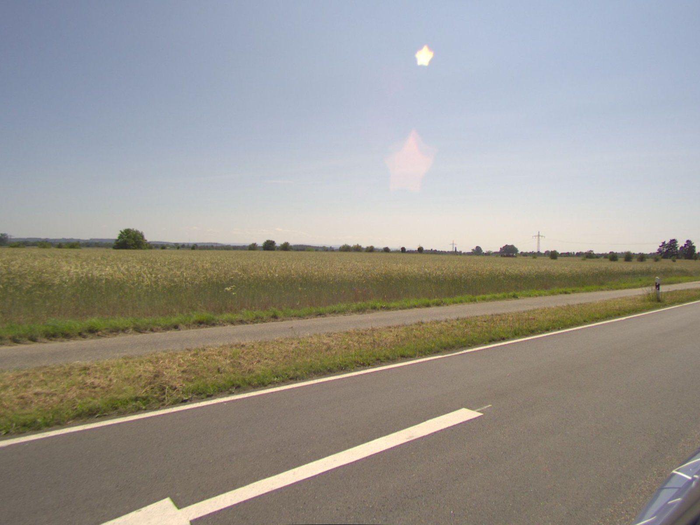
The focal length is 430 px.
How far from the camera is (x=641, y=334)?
9.47 meters

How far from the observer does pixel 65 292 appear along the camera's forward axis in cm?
1051

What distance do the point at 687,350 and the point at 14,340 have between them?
12159mm

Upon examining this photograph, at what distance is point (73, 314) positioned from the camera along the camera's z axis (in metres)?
10.0

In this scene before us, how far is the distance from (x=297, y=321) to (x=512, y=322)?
17.6 feet

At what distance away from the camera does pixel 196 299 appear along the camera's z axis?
12.0m

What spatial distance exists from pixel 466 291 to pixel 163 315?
43.0 feet

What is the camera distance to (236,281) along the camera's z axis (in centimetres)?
1295

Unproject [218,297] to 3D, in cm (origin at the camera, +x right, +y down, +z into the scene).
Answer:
(-380, 98, 1245)

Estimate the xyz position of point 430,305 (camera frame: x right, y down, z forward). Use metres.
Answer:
(2.82, 1.46, 15.34)

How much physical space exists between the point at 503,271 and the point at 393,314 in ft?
38.4

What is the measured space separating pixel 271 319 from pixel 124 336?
3.59 m

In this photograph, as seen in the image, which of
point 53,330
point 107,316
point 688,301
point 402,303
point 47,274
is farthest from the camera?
point 688,301

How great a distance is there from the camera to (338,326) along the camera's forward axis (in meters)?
10.5

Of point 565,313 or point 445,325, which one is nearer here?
point 445,325

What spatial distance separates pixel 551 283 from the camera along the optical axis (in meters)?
24.6

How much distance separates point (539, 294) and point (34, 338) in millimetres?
19344

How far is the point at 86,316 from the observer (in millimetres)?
10209

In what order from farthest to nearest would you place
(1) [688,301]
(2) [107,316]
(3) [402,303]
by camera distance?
(1) [688,301], (3) [402,303], (2) [107,316]

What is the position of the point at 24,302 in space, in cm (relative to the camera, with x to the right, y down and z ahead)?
(-756, 90, 988)

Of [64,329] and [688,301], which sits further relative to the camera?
[688,301]

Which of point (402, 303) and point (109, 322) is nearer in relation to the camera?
point (109, 322)

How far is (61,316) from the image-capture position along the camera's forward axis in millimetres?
10016
